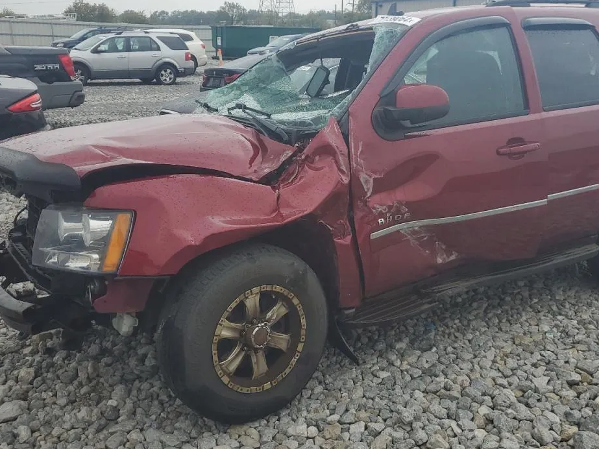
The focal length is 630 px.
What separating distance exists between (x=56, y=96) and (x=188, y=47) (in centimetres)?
1252

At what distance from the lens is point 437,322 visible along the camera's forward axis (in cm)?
403

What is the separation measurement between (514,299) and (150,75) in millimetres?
18073

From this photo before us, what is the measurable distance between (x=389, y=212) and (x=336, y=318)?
2.01 ft

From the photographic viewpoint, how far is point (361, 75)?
3600 mm

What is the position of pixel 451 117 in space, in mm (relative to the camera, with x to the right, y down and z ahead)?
(819, -576, 3377)

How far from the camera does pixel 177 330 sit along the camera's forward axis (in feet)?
8.86

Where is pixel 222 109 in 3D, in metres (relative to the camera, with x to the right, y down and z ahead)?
(-0.47, -0.70, 3.92)

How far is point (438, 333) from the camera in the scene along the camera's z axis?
3.89 m

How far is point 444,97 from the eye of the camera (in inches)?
123

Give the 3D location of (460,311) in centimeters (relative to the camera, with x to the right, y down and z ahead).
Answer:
(108, 58, 419)

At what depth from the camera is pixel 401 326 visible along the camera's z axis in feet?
13.1

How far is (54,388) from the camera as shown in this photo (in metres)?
3.39

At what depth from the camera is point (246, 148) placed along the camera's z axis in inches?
122

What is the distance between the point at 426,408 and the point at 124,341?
6.05 feet

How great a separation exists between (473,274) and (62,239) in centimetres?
222

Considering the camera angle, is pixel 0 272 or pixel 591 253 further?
pixel 591 253

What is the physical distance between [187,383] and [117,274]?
1.83 feet

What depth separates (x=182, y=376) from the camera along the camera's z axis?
2.74 metres

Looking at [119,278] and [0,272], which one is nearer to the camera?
[119,278]

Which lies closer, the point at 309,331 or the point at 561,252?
the point at 309,331

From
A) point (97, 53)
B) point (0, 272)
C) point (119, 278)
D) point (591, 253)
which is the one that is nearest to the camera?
point (119, 278)

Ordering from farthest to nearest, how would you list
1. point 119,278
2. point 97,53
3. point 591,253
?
point 97,53
point 591,253
point 119,278
